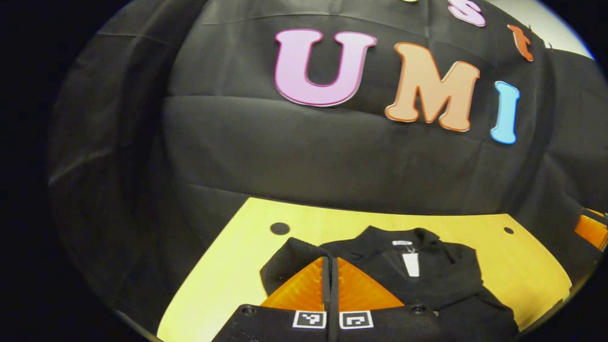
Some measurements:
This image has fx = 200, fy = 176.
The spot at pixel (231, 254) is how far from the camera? 36.1 cm
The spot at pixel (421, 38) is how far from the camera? 39.2 cm
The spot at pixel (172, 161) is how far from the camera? 67.4 cm
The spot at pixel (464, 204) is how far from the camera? 56.7 cm
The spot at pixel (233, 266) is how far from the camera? 32.8 cm
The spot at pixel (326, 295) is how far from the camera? 8.7 cm
